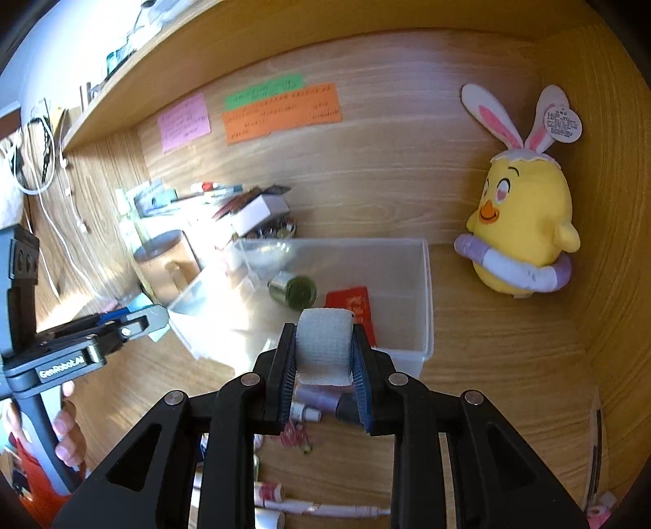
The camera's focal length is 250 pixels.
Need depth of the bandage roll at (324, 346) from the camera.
That's 10.5 cm.
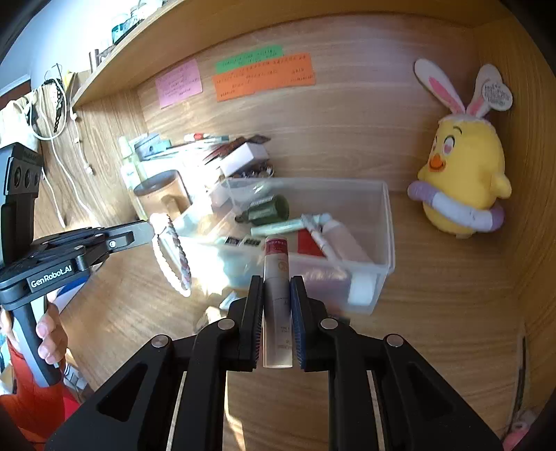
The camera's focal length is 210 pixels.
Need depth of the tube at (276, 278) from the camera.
That's 11.6 cm.
